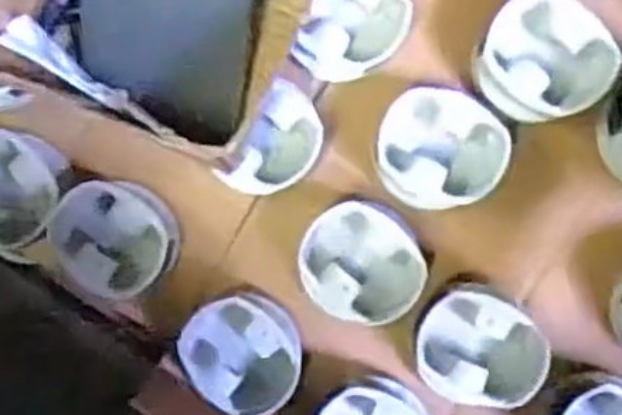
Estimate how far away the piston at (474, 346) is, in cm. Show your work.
Edge pixels: (414, 347), (550, 347)
Physical size ≈ 8.5 cm
Size in pixels = 550 - 414 = 136 px
Focal length ≈ 930 px
Distance = focal length · physical size / size in pixels = 930 · 8.5 / 136 = 58.1 cm
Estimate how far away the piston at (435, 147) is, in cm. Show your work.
Edge pixels: (375, 147), (513, 147)
Physical size ≈ 8.7 cm
Size in pixels = 513 - 375 = 138 px
Distance = focal length · physical size / size in pixels = 930 · 8.7 / 138 = 58.6 cm
